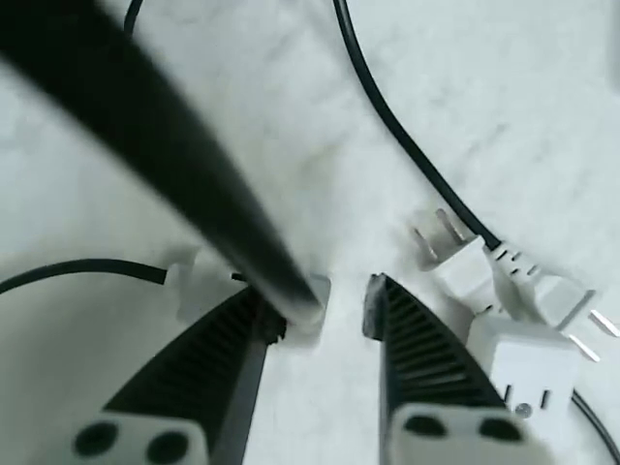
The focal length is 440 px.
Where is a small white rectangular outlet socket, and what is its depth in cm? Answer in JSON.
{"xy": [530, 362], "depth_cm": 13.8}
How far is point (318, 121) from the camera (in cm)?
17.0
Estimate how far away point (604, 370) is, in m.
0.168
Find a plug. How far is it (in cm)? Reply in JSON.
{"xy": [461, 270], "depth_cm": 15.6}
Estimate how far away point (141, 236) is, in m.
0.161
